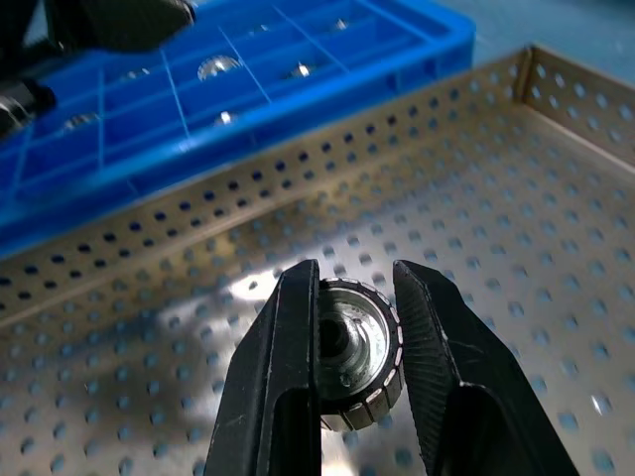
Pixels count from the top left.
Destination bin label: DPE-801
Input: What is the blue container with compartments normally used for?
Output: Sorting and holding small parts
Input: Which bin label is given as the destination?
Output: DPE-801
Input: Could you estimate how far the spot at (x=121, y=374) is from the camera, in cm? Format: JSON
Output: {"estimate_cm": 19.4}
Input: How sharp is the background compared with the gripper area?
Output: The background is blurrier
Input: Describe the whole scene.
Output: Two black gripper fingers are on either side of a round metal part with a ridged edge, above a perforated metal tray. Behind it is a blue divided tray with small shiny pieces in some of its compartments. Part of another dark object shows at the upper left.
